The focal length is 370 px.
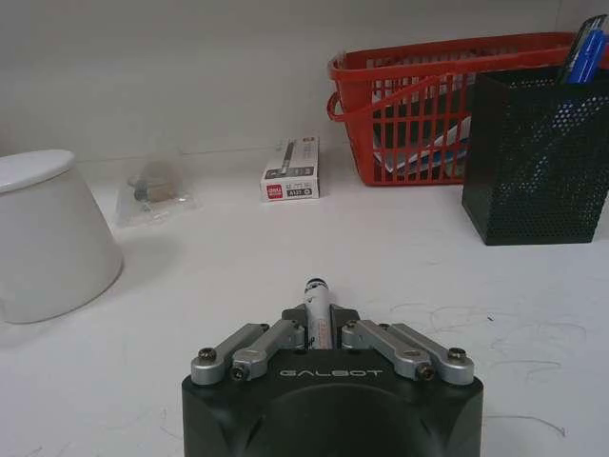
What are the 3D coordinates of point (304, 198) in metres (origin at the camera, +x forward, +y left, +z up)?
(0.375, -0.004, 0.034)

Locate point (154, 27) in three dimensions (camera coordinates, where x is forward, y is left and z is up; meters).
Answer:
(0.479, 0.189, 0.267)

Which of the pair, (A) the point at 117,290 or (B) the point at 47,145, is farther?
(B) the point at 47,145

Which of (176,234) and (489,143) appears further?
(176,234)

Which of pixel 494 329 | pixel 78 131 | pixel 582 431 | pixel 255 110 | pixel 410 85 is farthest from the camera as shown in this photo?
pixel 78 131

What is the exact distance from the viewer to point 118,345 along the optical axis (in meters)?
0.224

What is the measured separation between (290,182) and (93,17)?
1.210 feet

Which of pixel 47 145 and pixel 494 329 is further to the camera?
pixel 47 145

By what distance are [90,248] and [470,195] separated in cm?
29.1

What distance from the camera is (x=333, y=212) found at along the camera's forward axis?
343mm

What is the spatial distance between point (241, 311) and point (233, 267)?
0.174 feet

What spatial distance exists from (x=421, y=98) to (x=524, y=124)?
4.09 inches

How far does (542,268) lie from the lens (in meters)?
0.242

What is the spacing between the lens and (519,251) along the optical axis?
0.855 feet

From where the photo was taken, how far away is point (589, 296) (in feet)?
0.707

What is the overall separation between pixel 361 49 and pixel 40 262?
16.24 inches

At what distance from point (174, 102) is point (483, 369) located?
0.505m

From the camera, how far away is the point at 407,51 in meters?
0.446

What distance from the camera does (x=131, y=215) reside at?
0.372 metres

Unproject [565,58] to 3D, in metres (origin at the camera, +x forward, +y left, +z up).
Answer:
(0.281, -0.203, 0.133)

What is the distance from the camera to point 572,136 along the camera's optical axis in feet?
0.744

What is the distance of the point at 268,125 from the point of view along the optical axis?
52.4 cm

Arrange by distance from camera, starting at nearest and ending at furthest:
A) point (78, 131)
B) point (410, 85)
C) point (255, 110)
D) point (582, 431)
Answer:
1. point (582, 431)
2. point (410, 85)
3. point (255, 110)
4. point (78, 131)
